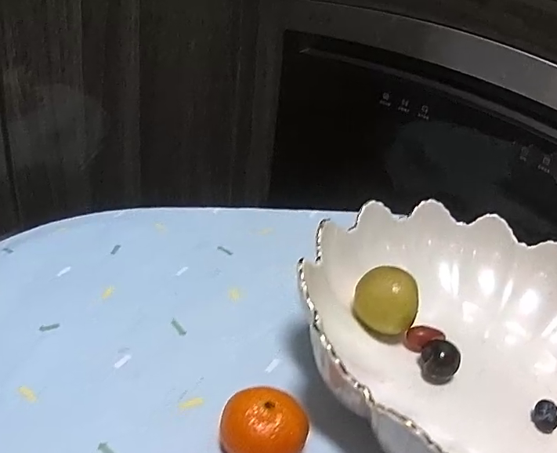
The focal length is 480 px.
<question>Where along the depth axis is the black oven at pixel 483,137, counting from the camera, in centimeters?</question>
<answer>54.1 centimeters, roughly.</answer>
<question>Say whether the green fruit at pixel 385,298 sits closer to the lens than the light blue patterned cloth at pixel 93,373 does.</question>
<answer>no</answer>
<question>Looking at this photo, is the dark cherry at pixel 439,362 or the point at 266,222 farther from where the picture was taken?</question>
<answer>The point at 266,222 is farther.</answer>
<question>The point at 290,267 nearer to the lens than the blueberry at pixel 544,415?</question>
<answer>no</answer>
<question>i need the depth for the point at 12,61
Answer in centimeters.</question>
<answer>About 43.0 centimeters.</answer>
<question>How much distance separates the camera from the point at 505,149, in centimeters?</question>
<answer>The camera is 52.7 centimeters from the point at 505,149.</answer>
